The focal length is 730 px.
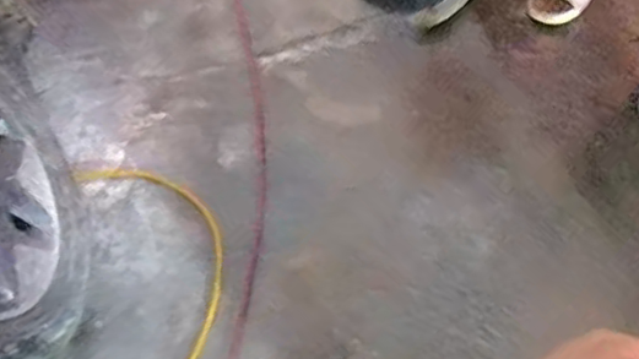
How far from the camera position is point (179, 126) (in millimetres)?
1795

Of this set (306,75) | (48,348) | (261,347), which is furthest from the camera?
(306,75)

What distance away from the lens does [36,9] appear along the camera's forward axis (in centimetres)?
203.4

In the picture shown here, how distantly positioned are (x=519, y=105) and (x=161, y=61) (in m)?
0.839

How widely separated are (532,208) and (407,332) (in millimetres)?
362

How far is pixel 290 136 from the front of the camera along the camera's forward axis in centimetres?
175.3

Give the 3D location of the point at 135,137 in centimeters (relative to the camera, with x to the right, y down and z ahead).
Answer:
(-39.2, -9.4, 179.4)

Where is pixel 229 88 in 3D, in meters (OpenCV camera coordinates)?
(-0.192, -0.210, 1.796)

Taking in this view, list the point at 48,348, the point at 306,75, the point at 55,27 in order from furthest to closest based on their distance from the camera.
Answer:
the point at 55,27
the point at 306,75
the point at 48,348

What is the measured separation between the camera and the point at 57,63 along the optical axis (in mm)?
1938

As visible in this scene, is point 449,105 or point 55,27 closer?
point 449,105

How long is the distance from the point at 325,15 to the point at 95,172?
0.623 meters

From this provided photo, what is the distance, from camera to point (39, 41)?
6.535 ft

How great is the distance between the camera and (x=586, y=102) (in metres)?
1.604

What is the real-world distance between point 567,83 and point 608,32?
0.520ft

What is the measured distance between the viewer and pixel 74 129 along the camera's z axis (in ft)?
6.017

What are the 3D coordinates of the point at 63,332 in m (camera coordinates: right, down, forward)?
(-0.444, 0.278, 1.478)

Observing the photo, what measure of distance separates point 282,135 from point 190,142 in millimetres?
205

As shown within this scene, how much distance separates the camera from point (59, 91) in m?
1.887

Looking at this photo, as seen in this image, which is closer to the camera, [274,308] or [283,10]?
[274,308]

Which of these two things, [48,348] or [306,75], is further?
[306,75]

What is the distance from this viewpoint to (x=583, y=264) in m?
1.372

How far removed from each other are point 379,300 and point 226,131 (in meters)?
0.547
